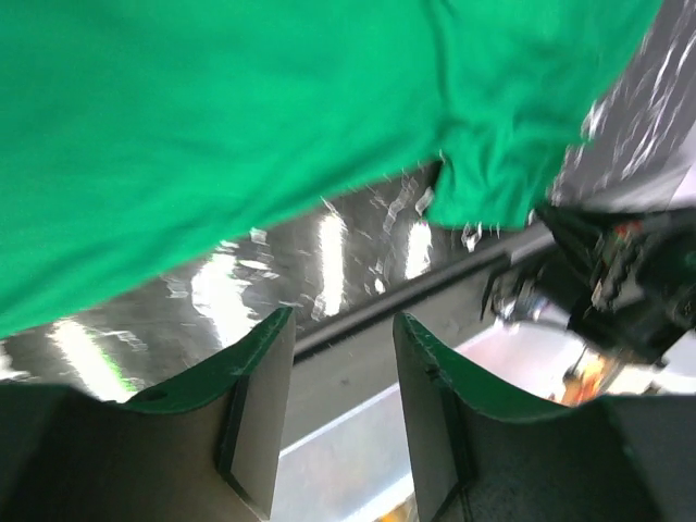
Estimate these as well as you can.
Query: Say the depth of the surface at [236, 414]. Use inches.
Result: 3.1 in.
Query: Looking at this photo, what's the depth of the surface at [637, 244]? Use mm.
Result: 306 mm.
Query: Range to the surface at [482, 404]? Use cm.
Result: 7.1 cm.
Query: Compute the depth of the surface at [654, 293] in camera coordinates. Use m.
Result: 0.315 m.
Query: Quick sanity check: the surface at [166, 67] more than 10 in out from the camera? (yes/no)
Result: No.
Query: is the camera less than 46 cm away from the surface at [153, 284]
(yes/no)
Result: Yes.
